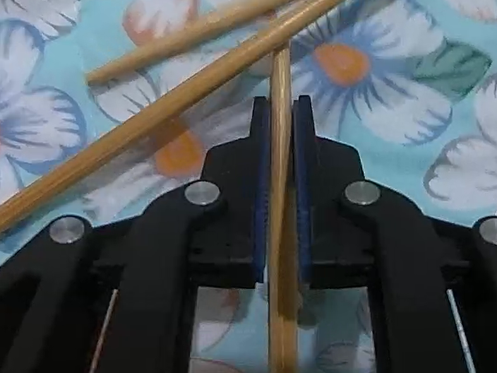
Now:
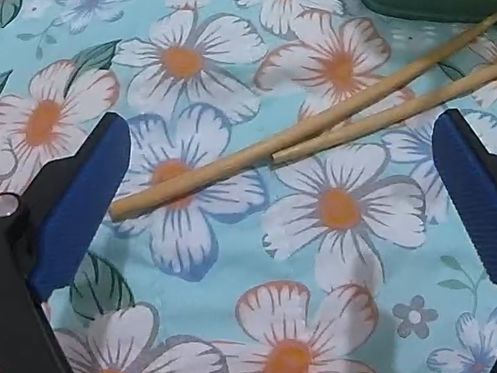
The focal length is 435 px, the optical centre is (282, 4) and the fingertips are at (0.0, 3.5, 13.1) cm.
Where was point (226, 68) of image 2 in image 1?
out of view
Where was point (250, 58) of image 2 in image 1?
out of view
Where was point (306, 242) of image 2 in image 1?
[137, 196]
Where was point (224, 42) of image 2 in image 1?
out of view
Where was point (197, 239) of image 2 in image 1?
[6, 197]
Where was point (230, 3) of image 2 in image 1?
out of view
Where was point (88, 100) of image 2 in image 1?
out of view
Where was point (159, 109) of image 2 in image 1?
out of view
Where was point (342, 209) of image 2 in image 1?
[182, 149]
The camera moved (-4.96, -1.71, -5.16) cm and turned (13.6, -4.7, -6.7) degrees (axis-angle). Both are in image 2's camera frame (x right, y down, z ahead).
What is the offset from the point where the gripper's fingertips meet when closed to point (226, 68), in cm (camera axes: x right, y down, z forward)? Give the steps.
Match in image 1: out of view, so can't triangulate
Depth ≈ 19.3 cm
Right of the camera = (x - centre x) * depth / focal length = (226 - 282) * 19.3 / 435 = -2.5 cm
Down from the camera = (y - centre y) * depth / focal length = (68 - 4) * 19.3 / 435 = 2.8 cm
Offset = (right, down, depth) - fingertips = (-2.5, 2.8, 19.3) - (0.0, 3.5, 13.1) = (-2.5, -0.7, 6.2) cm
Between the fingers? no
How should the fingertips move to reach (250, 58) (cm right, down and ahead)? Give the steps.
Match in image 1: out of view, so can't triangulate
Depth ≈ 20.0 cm
Right of the camera = (x - centre x) * depth / focal length = (250 - 282) * 20.0 / 435 = -1.5 cm
Down from the camera = (y - centre y) * depth / focal length = (58 - 4) * 20.0 / 435 = 2.5 cm
Offset = (right, down, depth) - fingertips = (-1.5, 2.5, 20.0) - (0.0, 3.5, 13.1) = (-1.5, -1.0, 6.9) cm
Between the fingers? no
